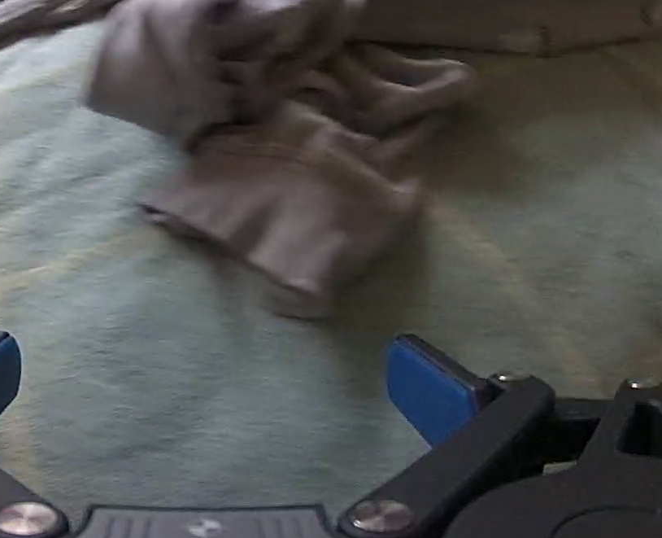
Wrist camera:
* **point (x=599, y=263) depth estimate (inches):** 7.8
* **sensor-to-point (x=534, y=494) distance (inches):** 2.8
* **point (x=7, y=273) z-depth (inches):** 7.9
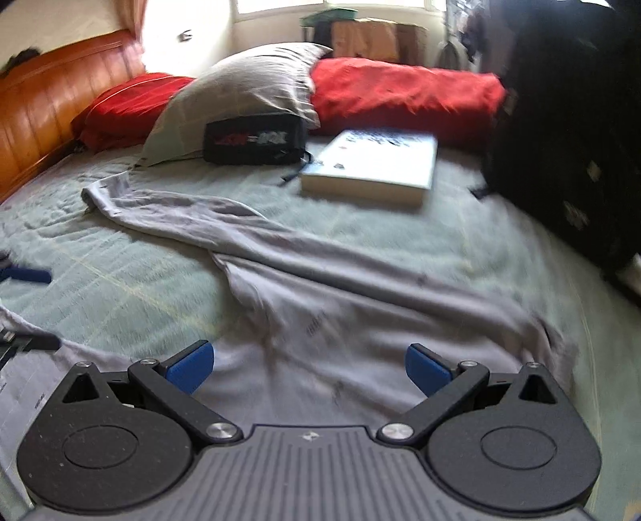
* **point (x=398, y=90) depth estimate (inches):** 23.4
* **sensor-to-point (x=518, y=148) distance (inches):** 13.8
* **point (x=211, y=37) z-depth (inches):** 65.7
